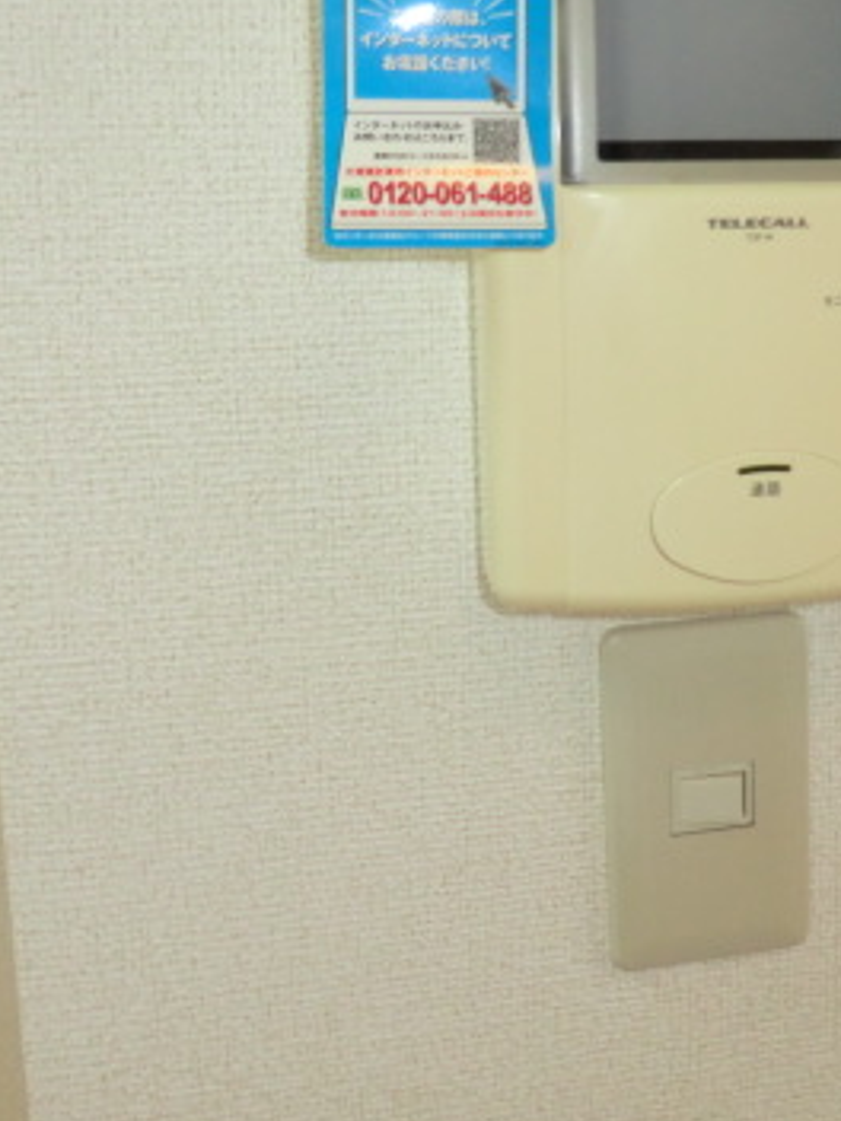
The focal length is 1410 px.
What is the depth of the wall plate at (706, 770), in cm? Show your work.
Opposite edges: (702, 620), (711, 961)
Actual span: about 11.6 cm
Span in the image = sqrt((711 - 702)^2 + (961 - 620)^2) = 341 px
Distance from the camera = focal length * actual span / span in the image = 1410 * 11.6 / 341 = 48.0 cm
